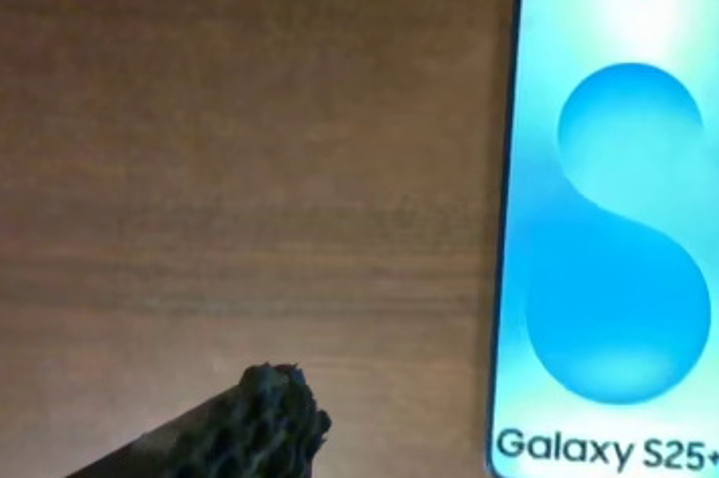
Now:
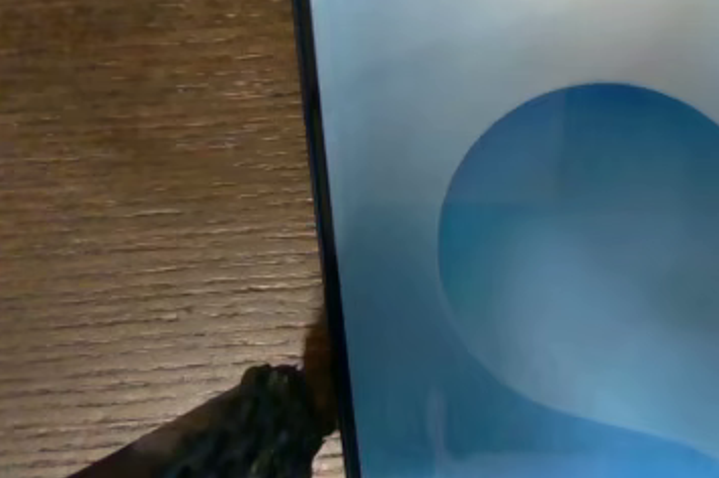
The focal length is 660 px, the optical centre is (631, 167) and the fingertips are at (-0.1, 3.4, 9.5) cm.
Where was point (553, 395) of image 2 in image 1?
[598, 198]
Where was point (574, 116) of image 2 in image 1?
[624, 75]
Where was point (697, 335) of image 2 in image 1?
[665, 174]
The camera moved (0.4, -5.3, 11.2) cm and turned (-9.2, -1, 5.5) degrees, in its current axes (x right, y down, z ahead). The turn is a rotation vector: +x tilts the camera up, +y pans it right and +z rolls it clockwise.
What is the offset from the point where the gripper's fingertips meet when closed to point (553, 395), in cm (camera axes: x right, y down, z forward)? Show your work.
In image 1: (598, 198)
Lens distortion: small
Corrected for the turn = (598, 198) rotated by (9.2, 1, -5.5) degrees = (607, 94)
Disparity in y = 94 − 395 = -301 px
Pixels from centre = 94 − 167 = -73 px
Depth = (focal length × move down − pixels from centre × move ahead) / disparity = (660 × (-5.3) − (-73) × 11.2) / (-301) = (-3498 − (-817.6)) / (-301) = -2680.4 / (-301) = 8.9 cm
Right of the camera = (x − centre x) × depth / focal length = (553 − 631) × 8.9 / 660 = -1.1 cm
Down from the camera = (y − centre y) × depth / focal length = (395 − 167) × 8.9 / 660 = 3.1 cm
From the fingertips = (right, down, depth) − fingertips = (-1.1, 3.1, 8.9) − (-0.1, 3.4, 9.5) = (-1.0, -0.3, -0.6) cm
If I closed now, would that point be between the fingertips? yes
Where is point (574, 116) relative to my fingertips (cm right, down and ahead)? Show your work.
In image 1: (624, 75)
Lens distortion: small
Corrected for the turn = (624, 75) rotated by (9.2, 1, -5.5) degrees = (621, -36)
Disparity in y = -36 − 116 = -152 px
Pixels from centre = -36 − 167 = -203 px
Depth = (focal length × move down − pixels from centre × move ahead) / disparity = (660 × (-5.3) − (-203) × 11.2) / (-152) = (-3498 − (-2273.6)) / (-152) = -1224.4 / (-152) = 8.1 cm
Right of the camera = (x − centre x) × depth / focal length = (574 − 631) × 8.1 / 660 = -0.7 cm
Down from the camera = (y − centre y) × depth / focal length = (116 − 167) × 8.1 / 660 = -0.6 cm
From the fingertips = (right, down, depth) − fingertips = (-0.7, -0.6, 8.1) − (-0.1, 3.4, 9.5) = (-0.6, -4.0, -1.4) cm
If I closed now, would that point be between the fingertips? no
